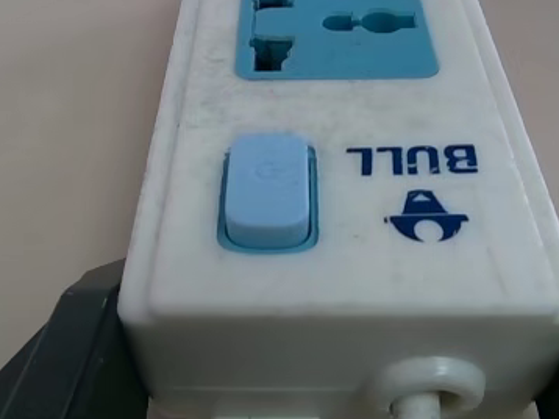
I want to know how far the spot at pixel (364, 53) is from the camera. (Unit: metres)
0.101 m
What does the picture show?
A close-up of the end of a white BULL power strip with a light blue switch, a blue socket panel and a white cord, with dark gripper parts at the lower edges.
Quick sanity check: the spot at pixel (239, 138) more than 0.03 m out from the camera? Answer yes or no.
yes
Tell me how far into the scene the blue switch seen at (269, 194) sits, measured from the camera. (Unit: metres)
0.077 m
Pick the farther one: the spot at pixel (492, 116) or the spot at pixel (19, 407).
the spot at pixel (492, 116)
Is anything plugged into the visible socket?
No, it's empty
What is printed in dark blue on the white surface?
"BULL" and a logo, upside down
